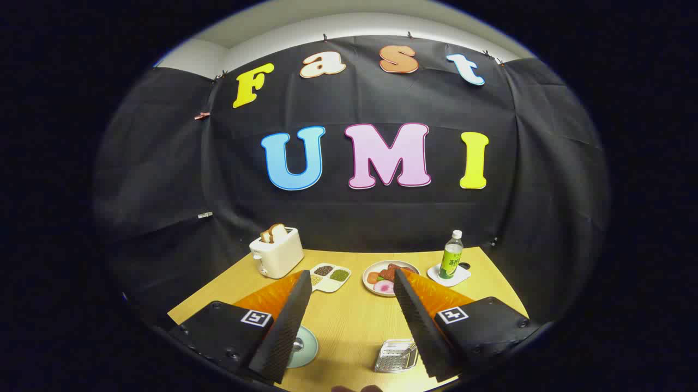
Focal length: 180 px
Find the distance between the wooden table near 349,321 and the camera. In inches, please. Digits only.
15.5
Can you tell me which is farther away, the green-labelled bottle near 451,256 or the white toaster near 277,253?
white toaster
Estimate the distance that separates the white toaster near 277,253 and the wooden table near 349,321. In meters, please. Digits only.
0.378
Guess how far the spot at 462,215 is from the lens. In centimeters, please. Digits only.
77.7
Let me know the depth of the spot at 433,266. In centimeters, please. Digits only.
61.5
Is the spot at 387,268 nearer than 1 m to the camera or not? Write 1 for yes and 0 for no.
1
